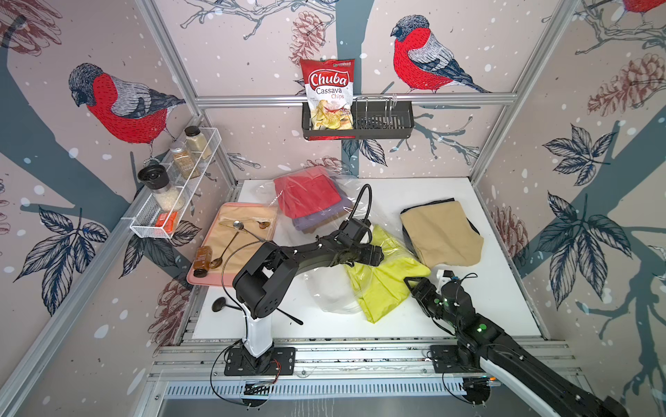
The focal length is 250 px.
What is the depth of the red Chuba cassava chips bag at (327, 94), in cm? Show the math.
Physical size: about 22.9 cm
Endpoints: (327, 59), (327, 130)
Size in the image = 130 - 59 = 71 px
Depth = focal length * physical size / size in the image = 250 * 22.9 / 71 = 80.6 cm
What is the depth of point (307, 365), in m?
0.746
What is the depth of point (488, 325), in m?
0.627
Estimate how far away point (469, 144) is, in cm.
115.3
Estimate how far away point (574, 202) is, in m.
0.740
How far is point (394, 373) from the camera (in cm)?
72.9
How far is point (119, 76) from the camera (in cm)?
64.6
